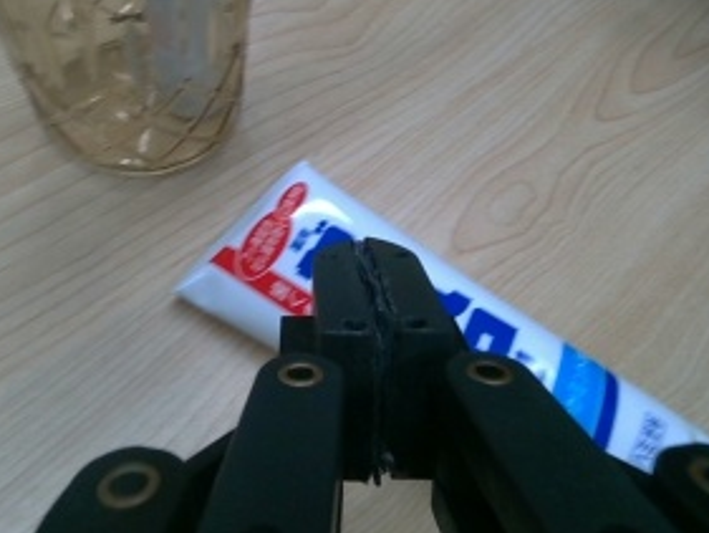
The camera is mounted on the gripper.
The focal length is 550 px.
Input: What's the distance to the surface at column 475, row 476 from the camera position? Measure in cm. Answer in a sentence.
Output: From where the picture was taken, the surface at column 475, row 476 is about 6.5 centimeters away.
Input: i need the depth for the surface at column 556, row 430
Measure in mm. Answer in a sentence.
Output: The surface at column 556, row 430 appears at a camera distance of 64 millimeters.
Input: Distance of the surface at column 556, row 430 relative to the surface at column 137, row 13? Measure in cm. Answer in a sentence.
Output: A string stretched from the surface at column 137, row 13 to the surface at column 556, row 430 would measure 12.8 centimeters.
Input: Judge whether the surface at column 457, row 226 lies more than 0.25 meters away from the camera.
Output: no
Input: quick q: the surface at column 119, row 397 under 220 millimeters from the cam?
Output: yes
